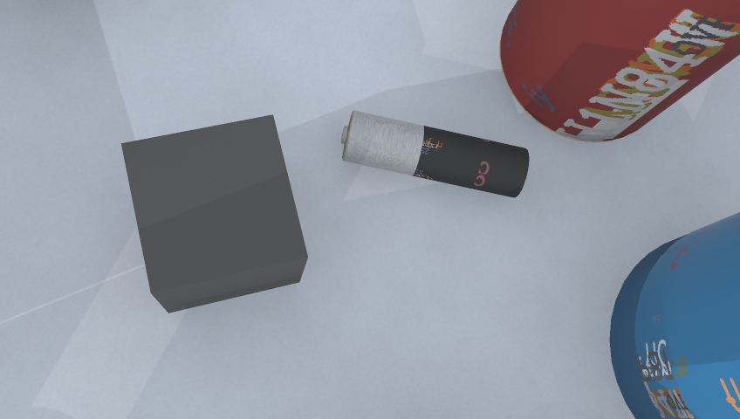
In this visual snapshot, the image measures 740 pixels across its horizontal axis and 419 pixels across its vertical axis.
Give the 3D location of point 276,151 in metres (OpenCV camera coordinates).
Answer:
(-0.022, -0.013, 0.177)

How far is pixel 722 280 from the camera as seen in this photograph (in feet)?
0.54

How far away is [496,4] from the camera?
0.24 m

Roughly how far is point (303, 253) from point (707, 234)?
9.9 centimetres

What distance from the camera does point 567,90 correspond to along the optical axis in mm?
201

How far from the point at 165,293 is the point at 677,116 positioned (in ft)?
0.53

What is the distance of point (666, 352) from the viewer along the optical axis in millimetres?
184

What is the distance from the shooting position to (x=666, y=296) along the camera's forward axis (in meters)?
0.19

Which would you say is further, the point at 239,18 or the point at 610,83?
the point at 239,18

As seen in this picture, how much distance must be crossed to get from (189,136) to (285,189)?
2.5 cm

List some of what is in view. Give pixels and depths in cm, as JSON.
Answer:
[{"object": "block", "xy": [215, 213], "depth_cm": 17.1}]

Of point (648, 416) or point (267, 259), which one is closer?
point (267, 259)

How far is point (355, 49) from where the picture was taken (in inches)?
8.87

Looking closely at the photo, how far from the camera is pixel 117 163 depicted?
20.7cm

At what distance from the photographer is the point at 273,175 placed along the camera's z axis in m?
0.18

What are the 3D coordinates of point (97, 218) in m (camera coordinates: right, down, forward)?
(-0.072, 0.002, 0.202)

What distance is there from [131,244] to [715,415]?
0.15 m

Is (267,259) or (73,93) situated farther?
(73,93)
